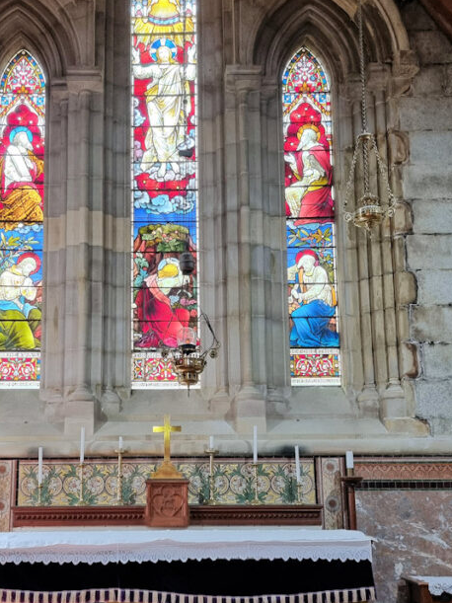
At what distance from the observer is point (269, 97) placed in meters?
7.52

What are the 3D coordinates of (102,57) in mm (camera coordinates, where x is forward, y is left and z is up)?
(7379, 1130, 2206)

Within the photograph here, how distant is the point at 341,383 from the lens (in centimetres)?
703

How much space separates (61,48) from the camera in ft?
24.4

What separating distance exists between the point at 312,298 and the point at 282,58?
7.58 feet

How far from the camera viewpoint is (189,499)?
245 inches

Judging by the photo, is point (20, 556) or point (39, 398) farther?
point (39, 398)

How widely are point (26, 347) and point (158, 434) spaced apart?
1539mm

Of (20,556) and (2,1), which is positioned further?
(2,1)

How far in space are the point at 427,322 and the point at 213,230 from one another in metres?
2.02

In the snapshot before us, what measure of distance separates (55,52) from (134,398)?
328cm

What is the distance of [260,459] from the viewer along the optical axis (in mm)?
6334

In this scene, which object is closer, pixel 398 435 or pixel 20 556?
pixel 20 556

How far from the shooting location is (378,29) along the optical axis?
749cm

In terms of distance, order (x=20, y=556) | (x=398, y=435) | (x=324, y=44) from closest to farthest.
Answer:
(x=20, y=556)
(x=398, y=435)
(x=324, y=44)

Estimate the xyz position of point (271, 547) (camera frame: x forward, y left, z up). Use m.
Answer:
(4.40, -0.26, -1.38)

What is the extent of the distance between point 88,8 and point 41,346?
311 centimetres

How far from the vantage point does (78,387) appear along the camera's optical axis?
21.5 ft

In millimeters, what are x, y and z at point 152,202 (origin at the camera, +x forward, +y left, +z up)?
(7397, 680, 903)

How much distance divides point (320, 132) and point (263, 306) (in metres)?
1.88

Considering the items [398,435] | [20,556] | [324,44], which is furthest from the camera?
[324,44]

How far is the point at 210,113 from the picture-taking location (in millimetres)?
7481

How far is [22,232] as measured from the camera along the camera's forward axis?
7.27 m
